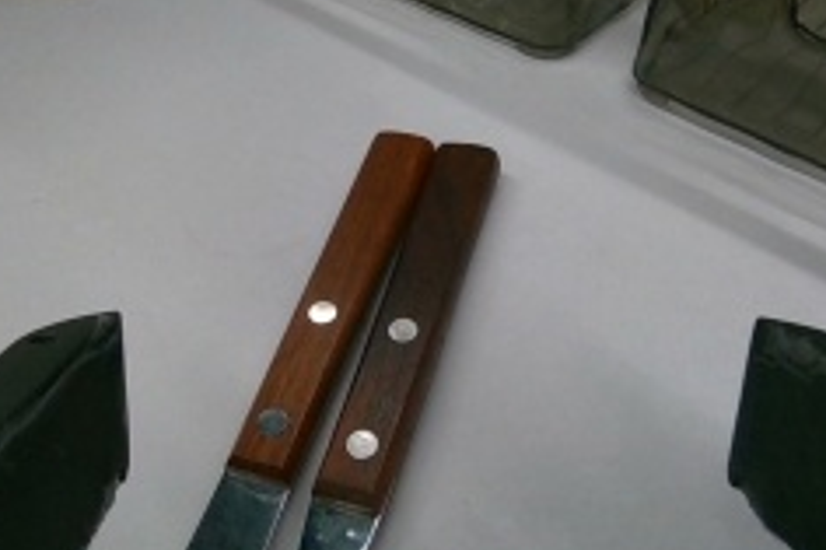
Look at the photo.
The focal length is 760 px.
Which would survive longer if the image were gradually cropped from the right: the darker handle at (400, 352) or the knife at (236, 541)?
The knife.
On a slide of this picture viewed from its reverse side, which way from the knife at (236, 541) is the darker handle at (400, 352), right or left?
Left.
